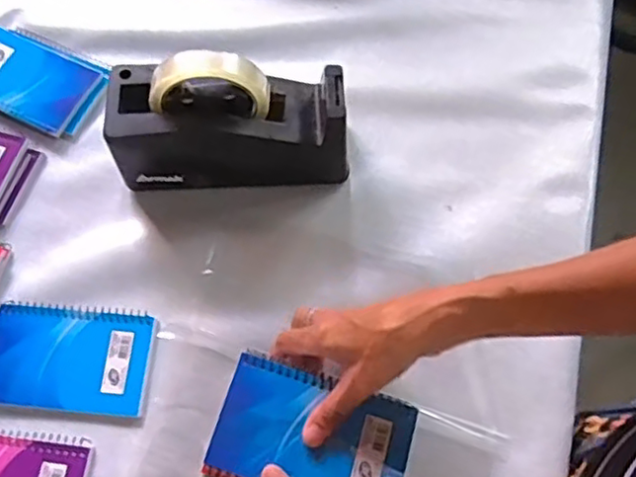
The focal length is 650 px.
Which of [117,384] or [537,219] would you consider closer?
[117,384]

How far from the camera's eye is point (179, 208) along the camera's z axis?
22.69 inches

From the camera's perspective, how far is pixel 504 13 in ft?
2.27

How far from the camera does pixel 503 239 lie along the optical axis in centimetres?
57.4

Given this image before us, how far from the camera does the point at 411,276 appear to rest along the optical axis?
558 mm

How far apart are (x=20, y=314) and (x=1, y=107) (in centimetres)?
21.9

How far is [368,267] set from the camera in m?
0.56

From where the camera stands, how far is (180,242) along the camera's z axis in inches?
22.19

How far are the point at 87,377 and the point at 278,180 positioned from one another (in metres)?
0.23

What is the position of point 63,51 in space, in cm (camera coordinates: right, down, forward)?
(-26.0, -19.1, 64.4)

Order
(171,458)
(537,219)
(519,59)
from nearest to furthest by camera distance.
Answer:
(171,458) < (537,219) < (519,59)

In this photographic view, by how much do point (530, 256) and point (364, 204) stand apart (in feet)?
0.48

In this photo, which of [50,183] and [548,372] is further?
[50,183]

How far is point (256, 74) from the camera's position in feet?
1.68

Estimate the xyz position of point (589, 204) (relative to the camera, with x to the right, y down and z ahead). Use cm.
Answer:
(23.7, -3.0, 59.2)

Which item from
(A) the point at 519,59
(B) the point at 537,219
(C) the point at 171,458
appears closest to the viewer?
(C) the point at 171,458

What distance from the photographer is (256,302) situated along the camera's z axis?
0.55 metres

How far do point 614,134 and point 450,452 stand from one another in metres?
1.30

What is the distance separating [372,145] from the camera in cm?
62.1

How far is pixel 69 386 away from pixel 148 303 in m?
0.09

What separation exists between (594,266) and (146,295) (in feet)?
1.12

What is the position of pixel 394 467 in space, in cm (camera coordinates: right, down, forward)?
(5.1, 15.4, 44.5)
